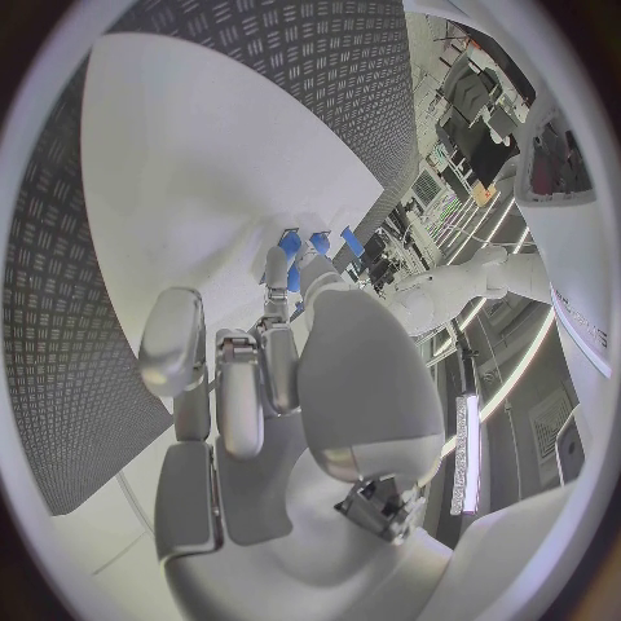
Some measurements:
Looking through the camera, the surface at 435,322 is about 12.5 inches away.
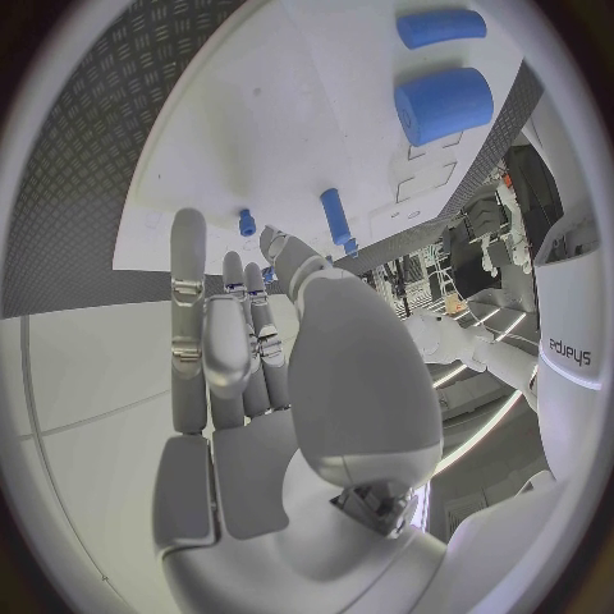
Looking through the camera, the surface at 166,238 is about 5.0 inches away.
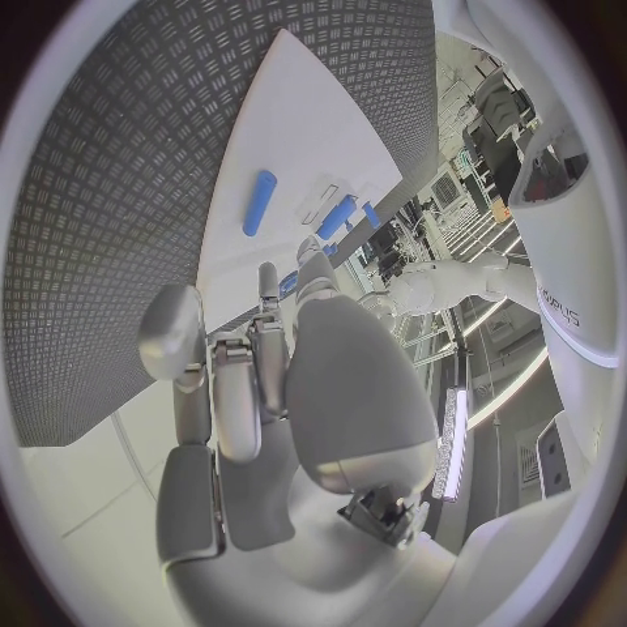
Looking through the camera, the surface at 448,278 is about 14.0 inches away.
